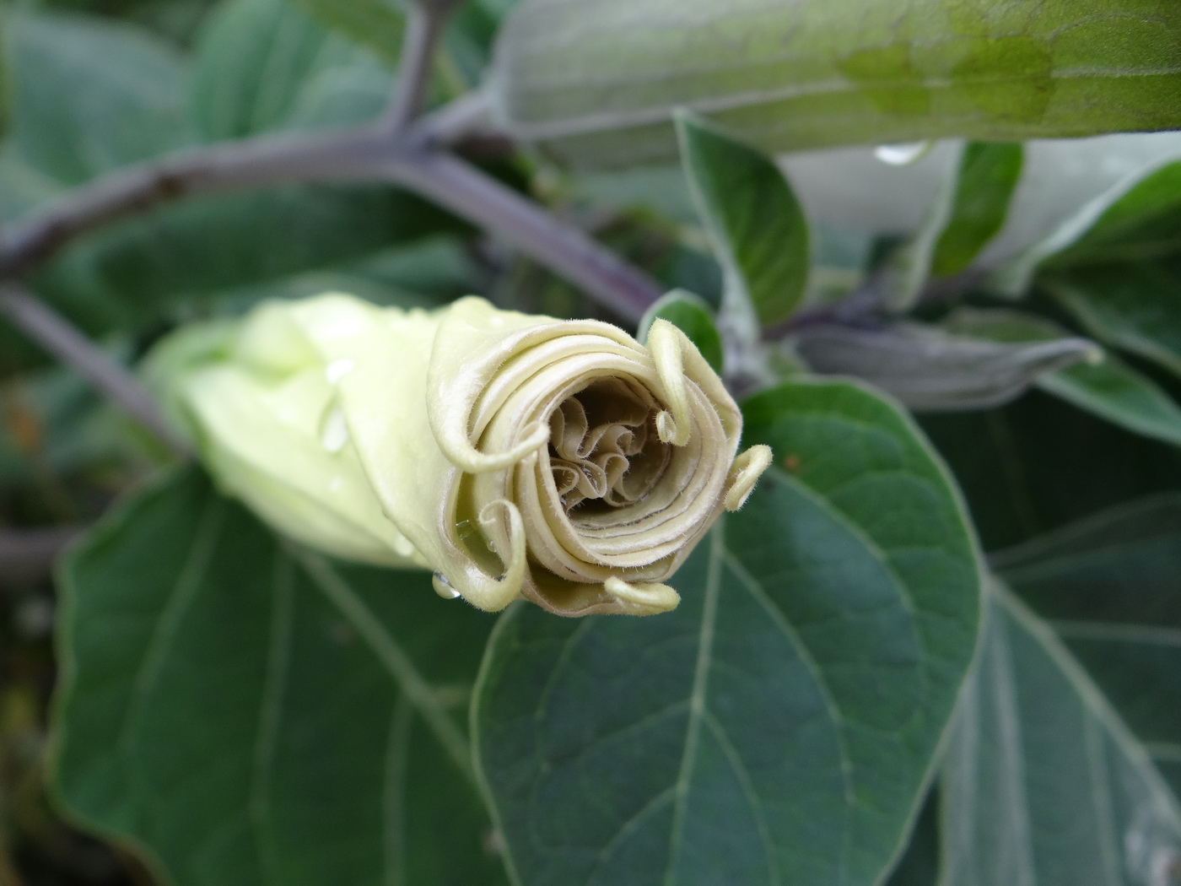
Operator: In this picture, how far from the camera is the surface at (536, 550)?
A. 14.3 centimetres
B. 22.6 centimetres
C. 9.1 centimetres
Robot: A. 14.3 centimetres
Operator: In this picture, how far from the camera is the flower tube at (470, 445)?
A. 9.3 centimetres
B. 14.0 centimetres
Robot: B. 14.0 centimetres
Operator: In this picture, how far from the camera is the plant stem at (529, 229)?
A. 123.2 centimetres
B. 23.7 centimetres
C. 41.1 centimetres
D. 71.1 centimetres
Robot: B. 23.7 centimetres
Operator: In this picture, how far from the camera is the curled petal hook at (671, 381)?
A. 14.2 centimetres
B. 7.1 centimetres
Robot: A. 14.2 centimetres
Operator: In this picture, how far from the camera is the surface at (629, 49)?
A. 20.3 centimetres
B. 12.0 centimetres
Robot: A. 20.3 centimetres
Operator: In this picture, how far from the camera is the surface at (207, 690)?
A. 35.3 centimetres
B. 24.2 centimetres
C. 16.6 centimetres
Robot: B. 24.2 centimetres
